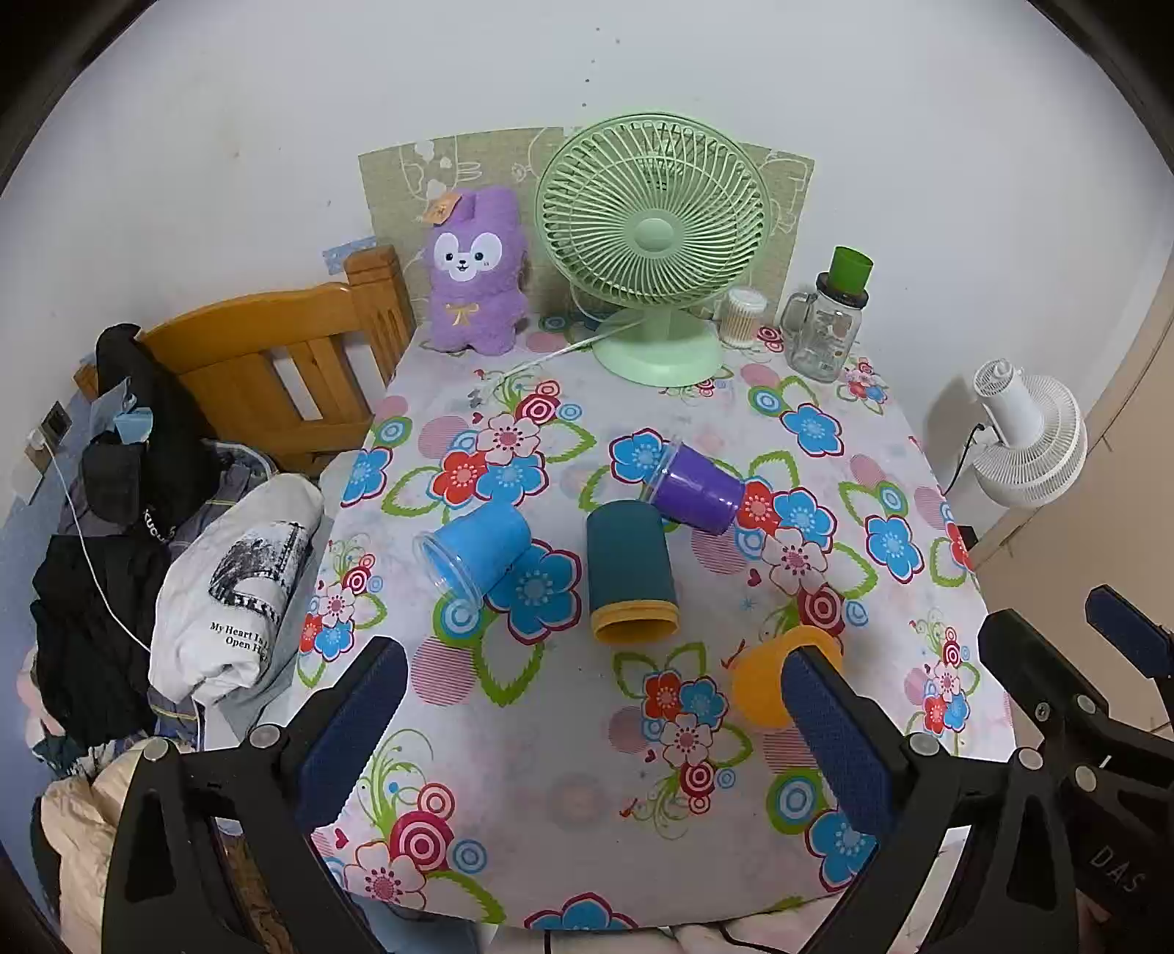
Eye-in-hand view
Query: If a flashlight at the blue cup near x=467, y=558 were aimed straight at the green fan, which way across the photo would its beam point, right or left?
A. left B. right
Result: B
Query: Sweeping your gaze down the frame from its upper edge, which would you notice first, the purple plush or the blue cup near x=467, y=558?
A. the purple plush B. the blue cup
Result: A
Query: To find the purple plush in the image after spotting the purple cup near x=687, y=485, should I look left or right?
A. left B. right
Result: A
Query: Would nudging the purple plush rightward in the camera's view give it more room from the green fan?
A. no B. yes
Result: A
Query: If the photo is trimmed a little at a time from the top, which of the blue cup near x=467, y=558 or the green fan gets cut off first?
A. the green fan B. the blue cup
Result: A
